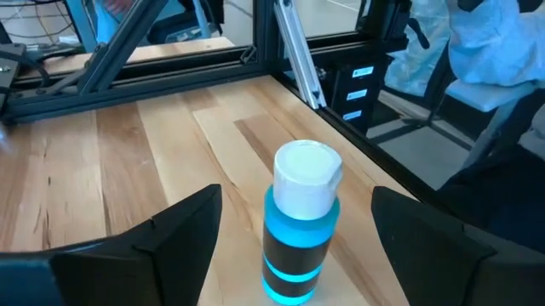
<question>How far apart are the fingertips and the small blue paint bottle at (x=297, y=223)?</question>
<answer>10 millimeters.</answer>
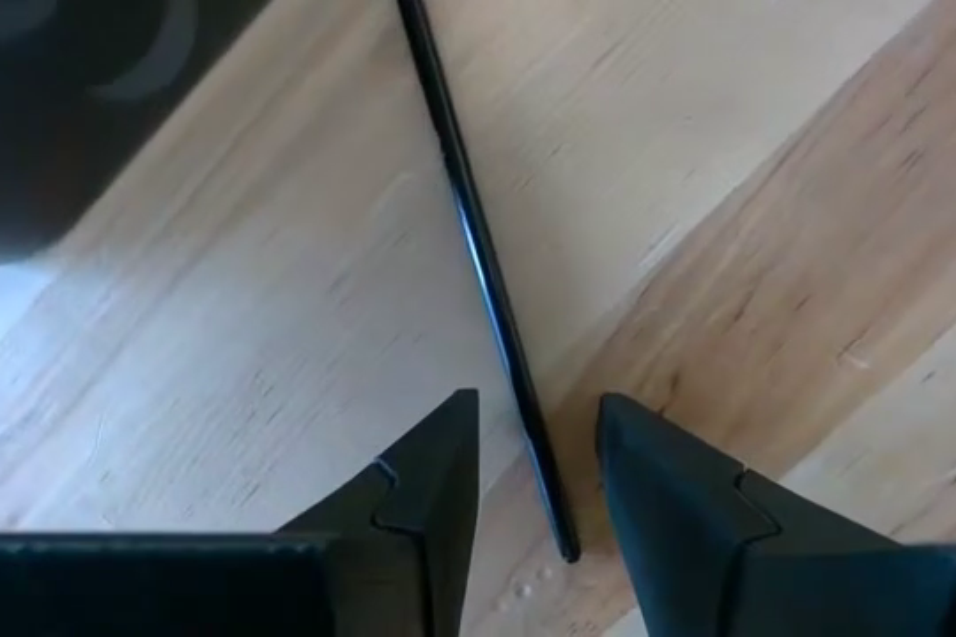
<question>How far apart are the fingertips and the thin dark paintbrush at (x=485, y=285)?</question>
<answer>28 millimeters.</answer>
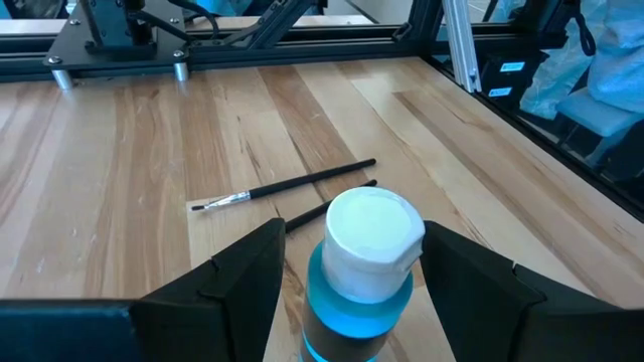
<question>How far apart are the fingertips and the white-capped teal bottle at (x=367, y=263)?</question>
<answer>27 millimeters.</answer>
